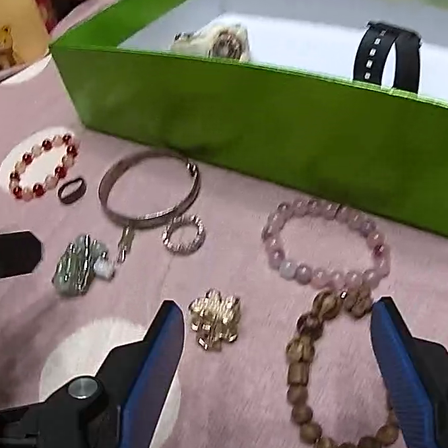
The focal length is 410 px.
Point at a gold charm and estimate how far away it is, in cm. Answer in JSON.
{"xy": [214, 313], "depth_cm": 16.2}
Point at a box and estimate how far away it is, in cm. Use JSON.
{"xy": [287, 116], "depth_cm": 18.1}
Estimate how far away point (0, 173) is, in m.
0.260
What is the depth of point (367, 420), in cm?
13.8
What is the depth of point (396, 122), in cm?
15.5
